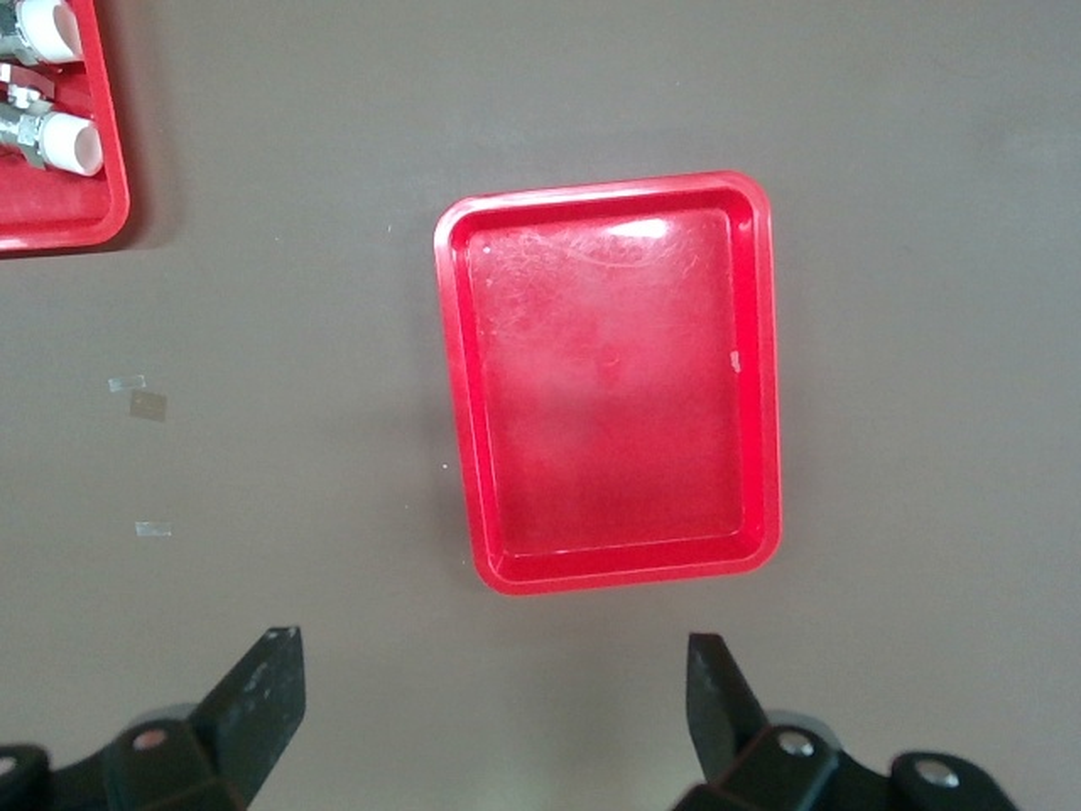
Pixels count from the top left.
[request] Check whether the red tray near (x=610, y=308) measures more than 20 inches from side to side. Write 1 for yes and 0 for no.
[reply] 0
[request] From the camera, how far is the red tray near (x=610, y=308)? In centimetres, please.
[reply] Somewhere near 55.1 centimetres.
